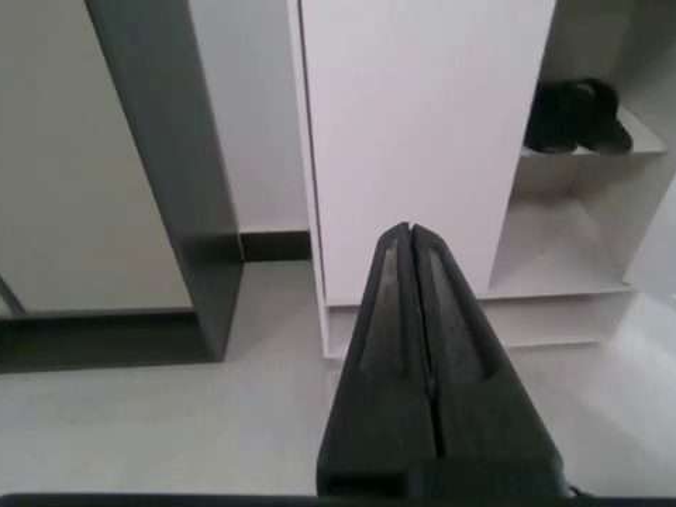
| nearest pick (point (7, 289), point (116, 338)) | point (7, 289) |
| range delta point (578, 183) minus point (544, 279) (centimeters) | 14 |
| depth to point (193, 476) (centimeters) | 71 |
| point (0, 361) range from camera (centimeters) | 81 |
| Distance (point (7, 289), point (0, 361)) (centimeters) | 20 |
